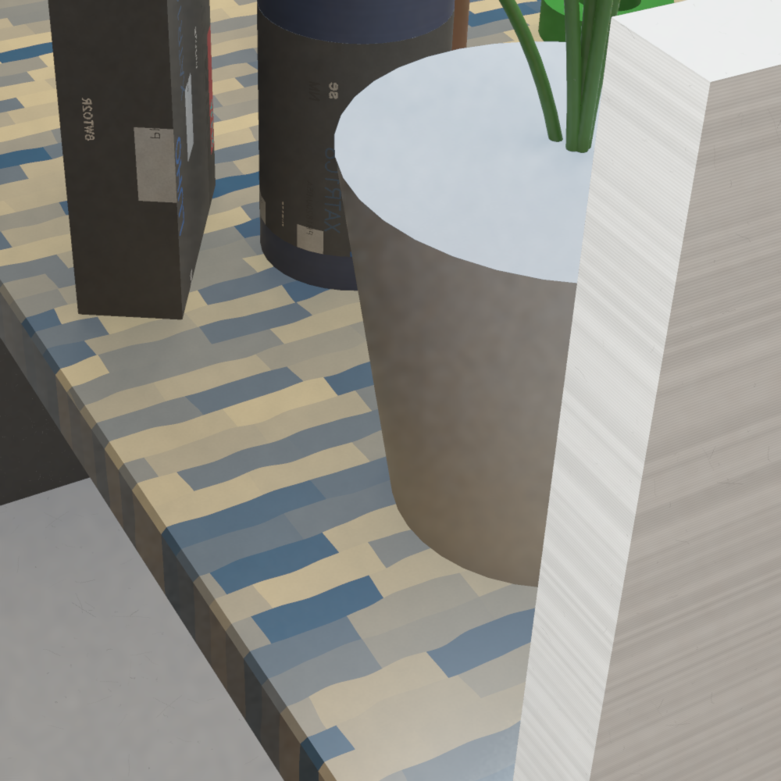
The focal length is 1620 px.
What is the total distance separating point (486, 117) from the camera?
0.459 m

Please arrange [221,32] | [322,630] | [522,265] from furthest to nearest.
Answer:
[221,32] → [322,630] → [522,265]

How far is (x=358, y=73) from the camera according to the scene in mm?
551

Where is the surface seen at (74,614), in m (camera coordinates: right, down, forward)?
(-0.279, 0.198, 1.434)

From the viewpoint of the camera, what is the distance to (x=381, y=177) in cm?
43.0

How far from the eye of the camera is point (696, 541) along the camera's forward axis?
0.810 ft

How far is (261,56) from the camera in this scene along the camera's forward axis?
572mm

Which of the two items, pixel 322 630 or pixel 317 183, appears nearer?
pixel 322 630

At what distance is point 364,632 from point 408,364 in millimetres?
81

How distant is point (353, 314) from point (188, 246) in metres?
0.065

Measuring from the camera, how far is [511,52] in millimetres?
493

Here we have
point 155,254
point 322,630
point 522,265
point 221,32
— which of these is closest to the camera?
point 522,265

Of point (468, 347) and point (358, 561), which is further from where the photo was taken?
point (358, 561)

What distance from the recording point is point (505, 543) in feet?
1.547

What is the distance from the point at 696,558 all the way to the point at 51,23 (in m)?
0.340

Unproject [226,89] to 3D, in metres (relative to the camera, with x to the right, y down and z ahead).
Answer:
(-0.074, -0.136, 0.730)

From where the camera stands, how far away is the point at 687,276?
21.1cm

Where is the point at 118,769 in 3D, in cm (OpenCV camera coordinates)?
(-21.8, 30.4, 129.9)

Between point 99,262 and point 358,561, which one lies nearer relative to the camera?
point 358,561

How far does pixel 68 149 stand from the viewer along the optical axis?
0.544m

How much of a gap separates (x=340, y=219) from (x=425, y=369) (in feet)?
0.528

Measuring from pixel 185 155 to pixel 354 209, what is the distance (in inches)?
6.18

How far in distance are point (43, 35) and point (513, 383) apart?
0.429 metres
